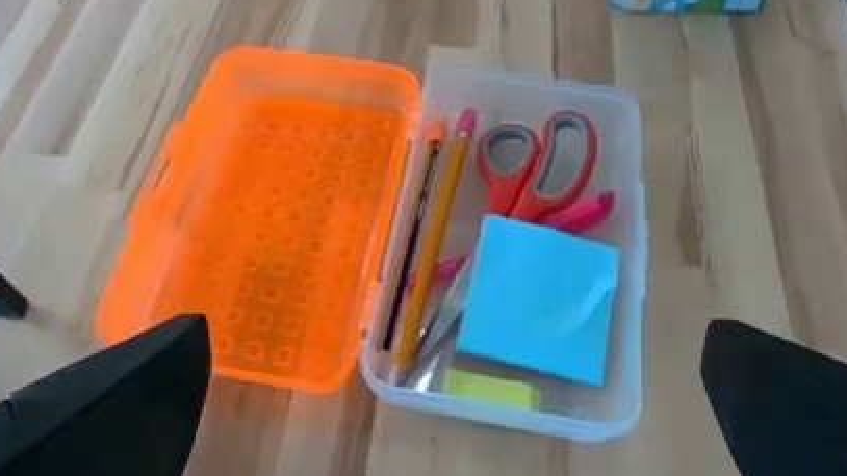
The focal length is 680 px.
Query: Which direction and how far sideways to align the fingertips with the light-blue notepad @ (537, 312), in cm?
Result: Roughly 5.6cm to the right for the light-blue notepad @ (537, 312).
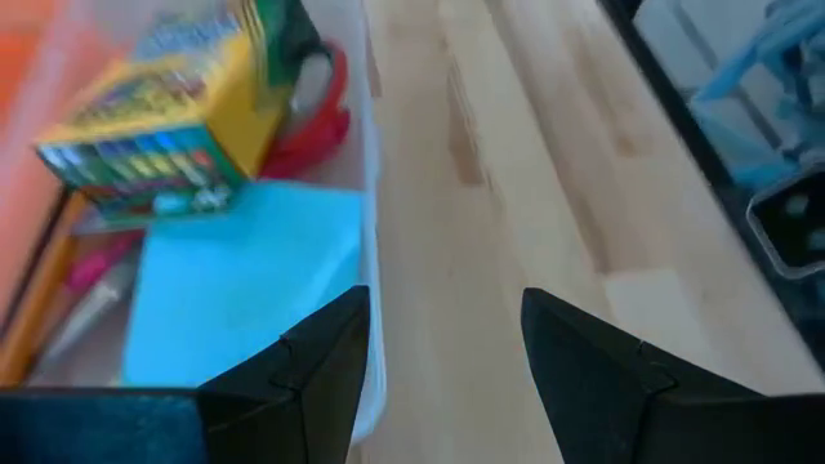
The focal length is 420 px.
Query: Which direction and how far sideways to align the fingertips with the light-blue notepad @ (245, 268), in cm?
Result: Roughly 7.2cm to the left for the light-blue notepad @ (245, 268).
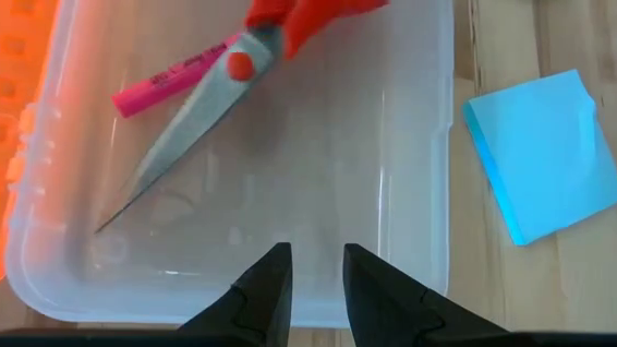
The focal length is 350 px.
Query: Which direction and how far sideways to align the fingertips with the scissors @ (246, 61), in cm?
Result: Roughly 2.7cm to the left for the scissors @ (246, 61).
